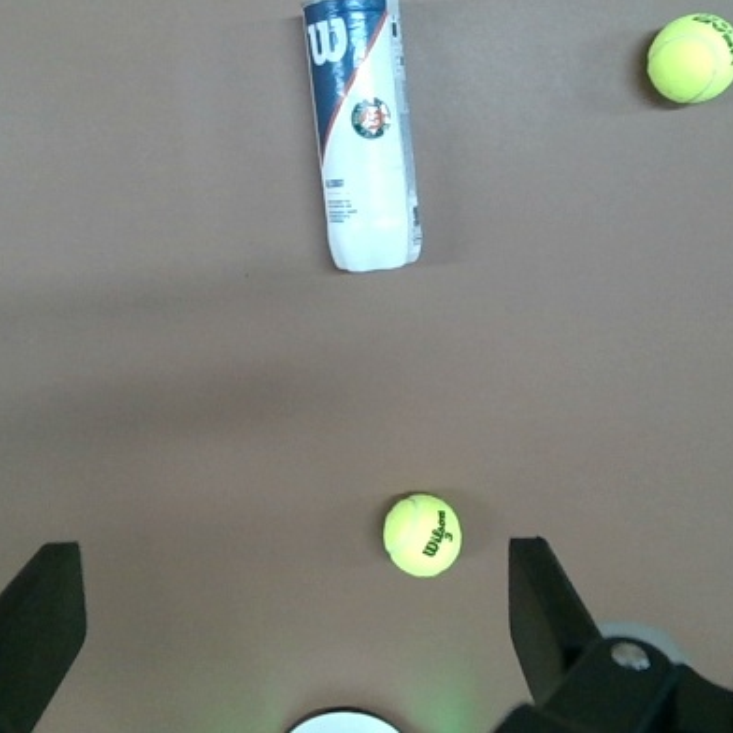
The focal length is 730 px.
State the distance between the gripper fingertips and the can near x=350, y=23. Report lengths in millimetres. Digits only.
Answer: 439
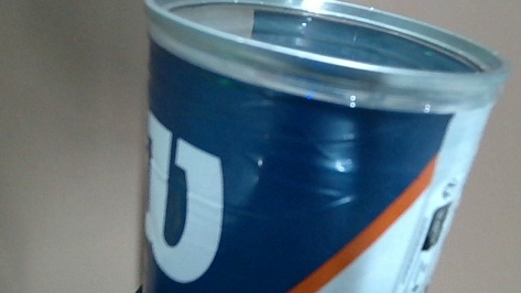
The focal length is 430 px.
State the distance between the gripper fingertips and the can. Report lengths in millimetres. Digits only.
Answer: 94
